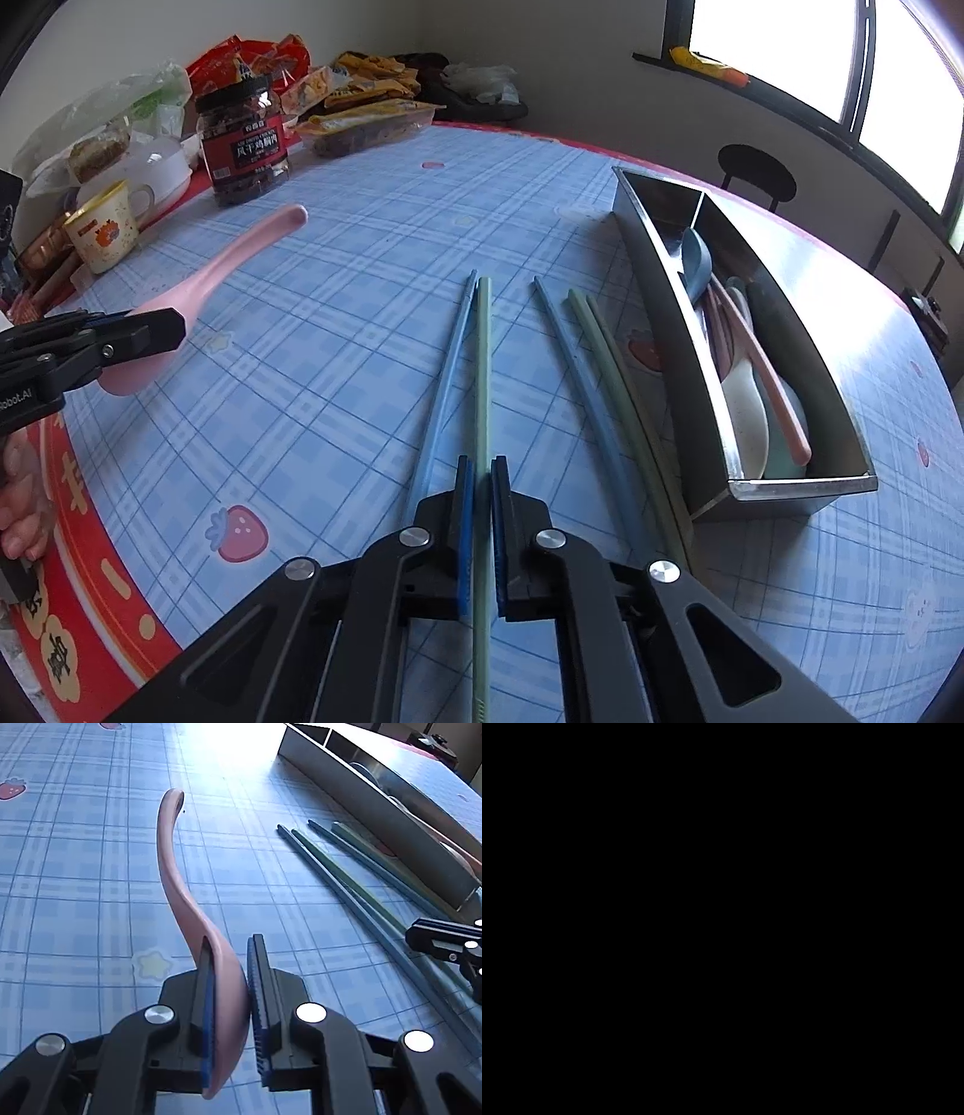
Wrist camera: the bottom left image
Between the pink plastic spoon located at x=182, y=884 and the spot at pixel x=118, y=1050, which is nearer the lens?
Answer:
spot at pixel x=118, y=1050
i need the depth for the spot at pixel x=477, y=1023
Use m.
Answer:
0.195
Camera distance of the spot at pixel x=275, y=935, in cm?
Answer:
19.9
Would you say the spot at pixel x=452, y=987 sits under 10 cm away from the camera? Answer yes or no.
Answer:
No.
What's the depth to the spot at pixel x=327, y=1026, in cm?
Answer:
7.8
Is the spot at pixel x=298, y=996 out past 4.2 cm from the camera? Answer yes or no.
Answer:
Yes.
